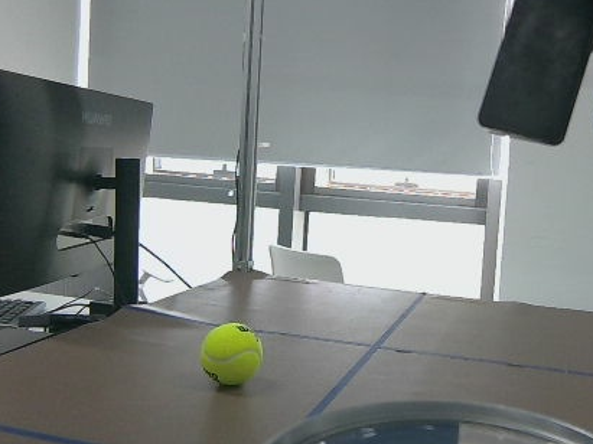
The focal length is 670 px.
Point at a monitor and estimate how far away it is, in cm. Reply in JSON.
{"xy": [64, 147], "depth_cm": 105.9}
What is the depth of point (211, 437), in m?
0.614
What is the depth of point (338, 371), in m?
0.825
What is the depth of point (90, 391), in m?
0.702
